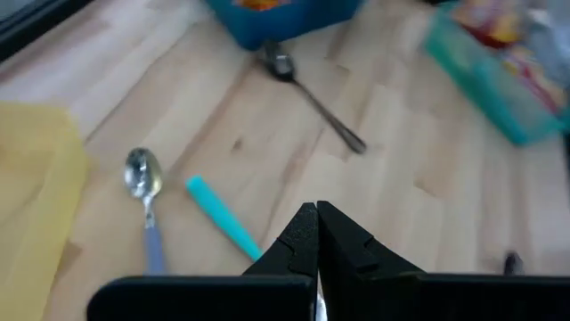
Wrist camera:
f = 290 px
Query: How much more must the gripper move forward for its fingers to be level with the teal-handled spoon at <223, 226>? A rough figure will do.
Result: 6 inches
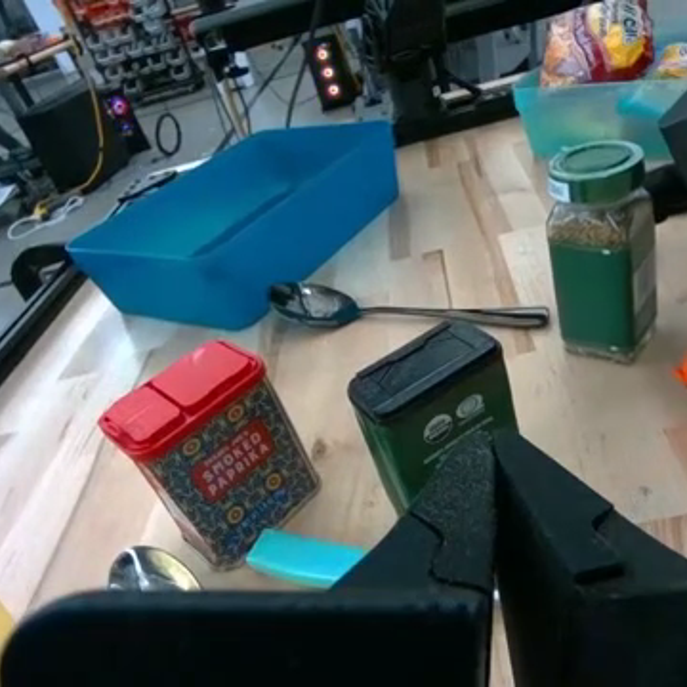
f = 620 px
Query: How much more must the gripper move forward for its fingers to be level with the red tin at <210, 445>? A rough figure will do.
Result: 5 inches
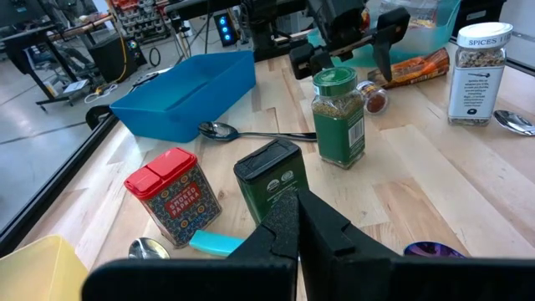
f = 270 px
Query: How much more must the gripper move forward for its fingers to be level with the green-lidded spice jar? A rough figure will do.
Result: 7 inches
